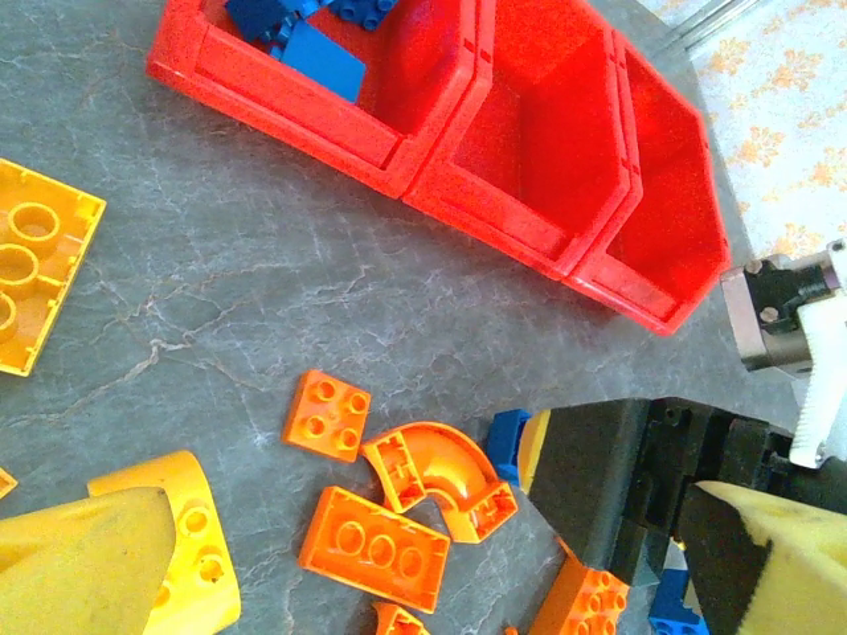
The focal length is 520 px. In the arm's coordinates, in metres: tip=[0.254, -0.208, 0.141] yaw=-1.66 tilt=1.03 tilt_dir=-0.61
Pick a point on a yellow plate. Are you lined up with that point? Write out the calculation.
Yellow plate: at (33, 265)
Spot straight below the gripper: (220, 519)
Gap right in the image ≈ -0.069 m
Gap up in the image ≈ 0.074 m
Image right, in the arm's axes = (cos(yaw), sin(yaw)) = (cos(-1.66), sin(-1.66)) = (-0.089, -0.996)
Image up, in the arm's axes = (-sin(yaw), cos(yaw)) = (0.996, -0.089)
Move = gap right × image right + gap up × image up = -0.069 × (-0.089, -0.996) + 0.074 × (0.996, -0.089) = (0.080, 0.062) m
Goal = tip + move = (0.254, -0.208) + (0.080, 0.062) = (0.334, -0.146) m
Length of the move = √(0.080² + 0.062²) = 0.101 m
Lined up (within 0.02 m)? 0.101 ≥ 0.02, so no
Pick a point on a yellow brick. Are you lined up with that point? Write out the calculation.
Yellow brick: at (199, 535)
Spot straight below the gripper: (220, 519)
Gap right in the image ≈ -0.007 m
Gap up in the image ≈ -0.005 m
Image right, in the arm's axes = (cos(yaw), sin(yaw)) = (cos(-1.66), sin(-1.66)) = (-0.089, -0.996)
Image up, in the arm's axes = (-sin(yaw), cos(yaw)) = (0.996, -0.089)
Move = gap right × image right + gap up × image up = -0.007 × (-0.089, -0.996) + (-0.005) × (0.996, -0.089) = (-0.004, 0.007) m
Goal = tip + move = (0.254, -0.208) + (-0.004, 0.007) = (0.250, -0.201) m
Length of the move = √((-0.004)² + 0.007²) = 0.008 m
Lined up (within 0.02 m)? 0.008 < 0.02, so yes
